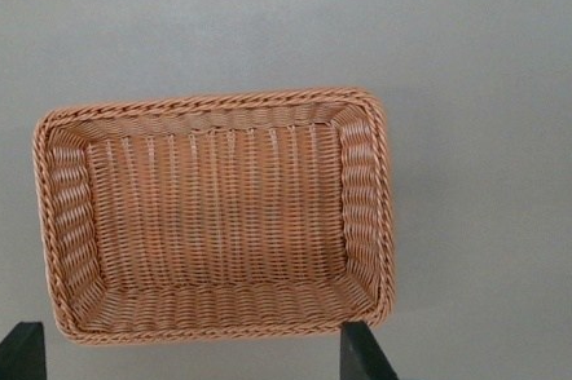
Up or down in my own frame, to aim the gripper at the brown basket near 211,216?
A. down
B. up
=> A.
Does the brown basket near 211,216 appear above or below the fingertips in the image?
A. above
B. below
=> A.
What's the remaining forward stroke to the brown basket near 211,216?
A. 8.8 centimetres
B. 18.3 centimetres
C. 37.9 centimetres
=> C.
